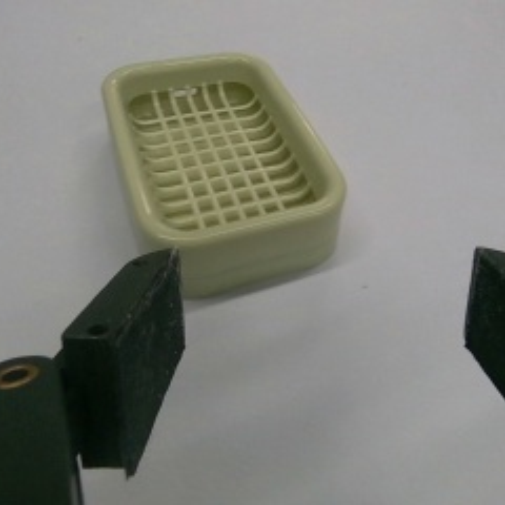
Teleop here, how wide is the pale green soap dish so I can set the jaws? Tell me briefly.

About 8.4 cm across.

How far off is the pale green soap dish from whoever took this picture? Tell me briefly.

It's 20.8 cm away.

